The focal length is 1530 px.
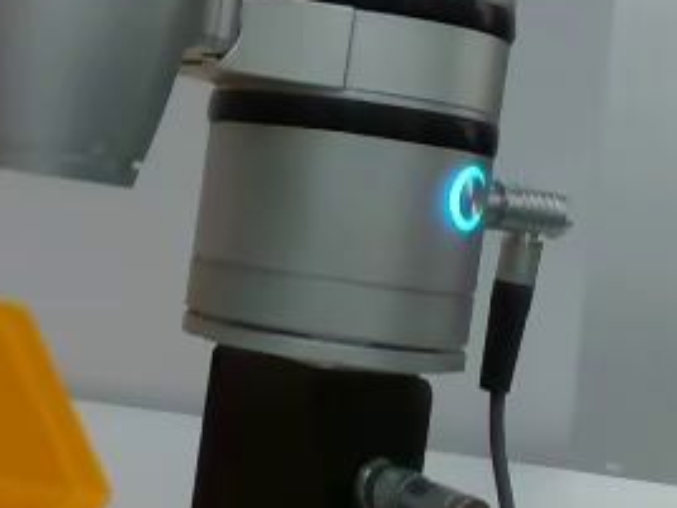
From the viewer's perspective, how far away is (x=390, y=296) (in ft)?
0.913

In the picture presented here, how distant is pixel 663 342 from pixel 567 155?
194.4 centimetres

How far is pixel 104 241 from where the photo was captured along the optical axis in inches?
34.04

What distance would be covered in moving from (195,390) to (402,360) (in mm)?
594

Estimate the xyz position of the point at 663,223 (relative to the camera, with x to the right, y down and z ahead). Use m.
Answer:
(0.541, -0.052, 2.665)

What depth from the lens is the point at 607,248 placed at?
269.3 centimetres

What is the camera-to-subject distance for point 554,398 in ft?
2.746

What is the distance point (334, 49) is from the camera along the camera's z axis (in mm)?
272

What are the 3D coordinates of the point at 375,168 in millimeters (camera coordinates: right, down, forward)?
(7, -15, 276)

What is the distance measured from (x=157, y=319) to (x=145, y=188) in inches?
2.95

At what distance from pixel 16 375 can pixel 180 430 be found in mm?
308

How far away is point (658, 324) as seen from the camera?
8.853 ft

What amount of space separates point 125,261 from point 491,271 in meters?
0.204

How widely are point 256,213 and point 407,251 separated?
2.8 centimetres

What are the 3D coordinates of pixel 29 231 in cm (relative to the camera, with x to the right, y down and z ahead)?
(-17.7, -1.3, 87.2)

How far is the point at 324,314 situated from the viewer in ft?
0.907

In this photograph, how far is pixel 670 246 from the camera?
105.16 inches

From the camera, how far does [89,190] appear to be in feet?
2.827
